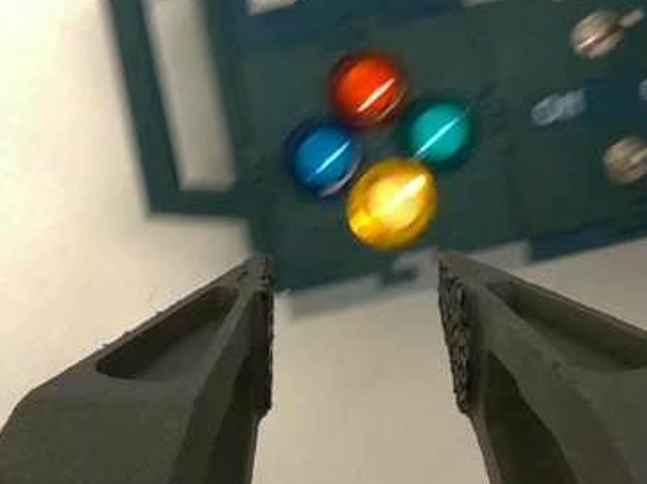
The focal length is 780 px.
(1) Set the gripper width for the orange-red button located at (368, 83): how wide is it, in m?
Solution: 0.031 m
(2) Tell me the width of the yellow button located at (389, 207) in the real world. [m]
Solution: 0.035 m
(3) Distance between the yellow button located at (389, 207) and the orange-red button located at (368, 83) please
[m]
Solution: 0.050 m
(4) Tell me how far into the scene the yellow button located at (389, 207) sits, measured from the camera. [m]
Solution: 0.309 m
